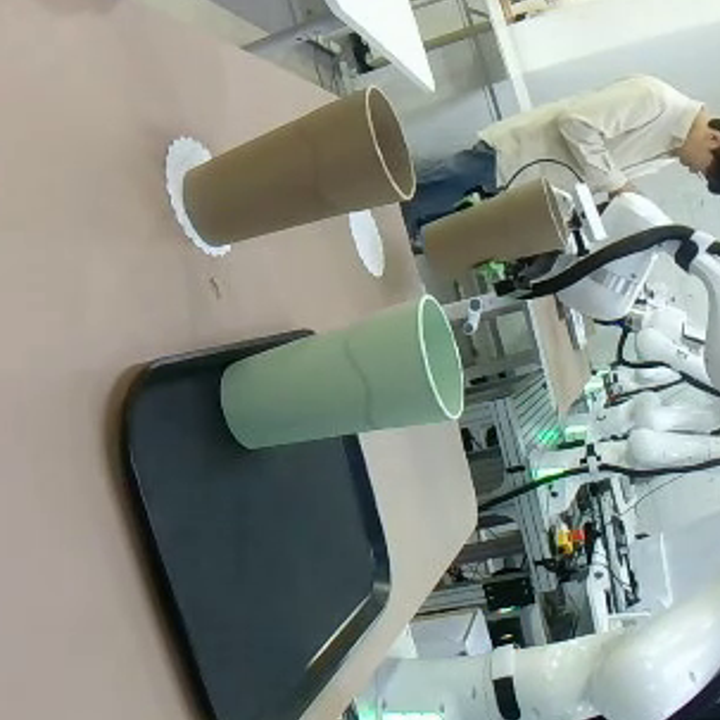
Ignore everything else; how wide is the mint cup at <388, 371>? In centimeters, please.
7.0

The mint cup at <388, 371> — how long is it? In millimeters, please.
170

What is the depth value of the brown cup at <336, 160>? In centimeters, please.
55.9

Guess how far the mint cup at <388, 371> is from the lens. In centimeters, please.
54.8

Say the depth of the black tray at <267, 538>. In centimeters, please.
62.8

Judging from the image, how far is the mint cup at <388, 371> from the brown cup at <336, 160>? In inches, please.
5.9

